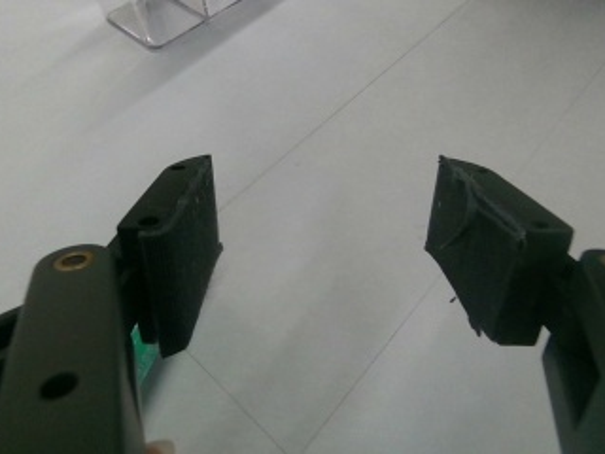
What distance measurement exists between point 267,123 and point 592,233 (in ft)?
0.525

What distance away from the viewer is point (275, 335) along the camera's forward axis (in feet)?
0.514

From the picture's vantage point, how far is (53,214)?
18.7 cm

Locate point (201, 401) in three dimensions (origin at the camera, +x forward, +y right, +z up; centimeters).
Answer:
(14.5, -3.6, -6.2)

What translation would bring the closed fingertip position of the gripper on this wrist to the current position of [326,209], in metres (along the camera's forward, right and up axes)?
(0.079, 0.007, 0.004)

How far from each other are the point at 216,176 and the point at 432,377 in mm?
128

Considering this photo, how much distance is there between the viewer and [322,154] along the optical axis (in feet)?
0.671

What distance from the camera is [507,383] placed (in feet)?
0.482

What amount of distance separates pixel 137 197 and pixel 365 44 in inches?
6.40

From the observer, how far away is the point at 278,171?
0.653 ft

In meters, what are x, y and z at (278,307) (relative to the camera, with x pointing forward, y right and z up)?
(0.163, -0.009, -0.032)

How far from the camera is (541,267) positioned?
0.080 m

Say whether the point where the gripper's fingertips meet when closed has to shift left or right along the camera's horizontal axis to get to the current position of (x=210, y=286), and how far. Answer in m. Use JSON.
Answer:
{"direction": "left", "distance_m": 0.041}

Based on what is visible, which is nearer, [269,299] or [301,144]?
[269,299]

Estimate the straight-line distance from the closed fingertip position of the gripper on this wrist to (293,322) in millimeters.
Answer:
67

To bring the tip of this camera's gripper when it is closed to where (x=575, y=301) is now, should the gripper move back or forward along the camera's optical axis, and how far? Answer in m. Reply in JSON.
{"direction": "back", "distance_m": 0.036}

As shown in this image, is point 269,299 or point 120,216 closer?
point 269,299

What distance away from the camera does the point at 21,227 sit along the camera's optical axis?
184 millimetres

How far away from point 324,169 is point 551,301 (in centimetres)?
13.3

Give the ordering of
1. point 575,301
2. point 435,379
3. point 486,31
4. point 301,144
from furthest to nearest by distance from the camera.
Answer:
point 486,31
point 301,144
point 435,379
point 575,301

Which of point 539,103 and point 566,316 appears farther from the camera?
point 539,103

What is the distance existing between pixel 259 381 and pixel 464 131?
15.7 cm

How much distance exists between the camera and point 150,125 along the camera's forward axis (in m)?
0.216

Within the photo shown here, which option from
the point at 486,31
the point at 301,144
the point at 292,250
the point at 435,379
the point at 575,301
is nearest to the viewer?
the point at 575,301

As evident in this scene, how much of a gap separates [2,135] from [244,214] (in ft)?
0.469

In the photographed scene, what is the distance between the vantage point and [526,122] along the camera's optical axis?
8.46 inches

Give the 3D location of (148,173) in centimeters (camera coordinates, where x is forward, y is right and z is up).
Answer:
(19.9, -7.5, 2.6)
